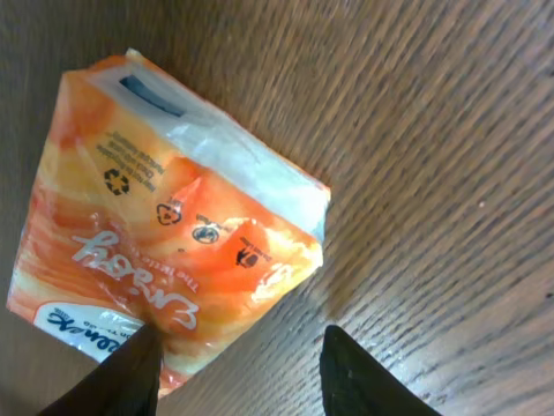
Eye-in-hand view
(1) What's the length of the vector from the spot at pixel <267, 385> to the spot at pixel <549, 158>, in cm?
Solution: It comes to 10.1 cm.
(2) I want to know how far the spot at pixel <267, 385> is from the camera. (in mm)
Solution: Approximately 125 mm.
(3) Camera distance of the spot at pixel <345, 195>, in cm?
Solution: Looks like 8.5 cm.
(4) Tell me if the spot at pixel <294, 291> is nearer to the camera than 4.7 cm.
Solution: No.
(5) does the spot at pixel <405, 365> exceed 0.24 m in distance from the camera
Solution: No.
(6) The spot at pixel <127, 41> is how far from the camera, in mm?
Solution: Looks like 79 mm.
